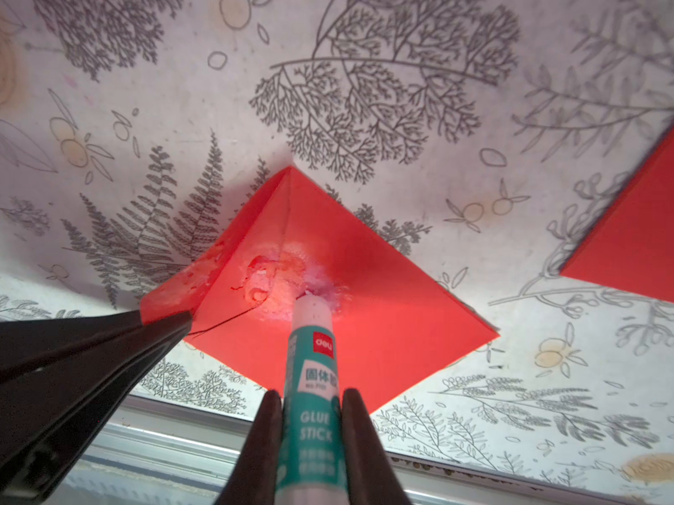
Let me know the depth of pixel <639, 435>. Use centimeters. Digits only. 16.6
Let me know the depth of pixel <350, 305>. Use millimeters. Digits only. 120
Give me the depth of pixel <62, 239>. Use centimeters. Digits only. 11.0
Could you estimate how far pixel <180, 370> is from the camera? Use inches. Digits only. 6.2
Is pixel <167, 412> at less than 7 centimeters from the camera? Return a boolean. false
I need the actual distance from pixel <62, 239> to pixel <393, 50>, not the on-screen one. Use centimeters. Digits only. 14.5
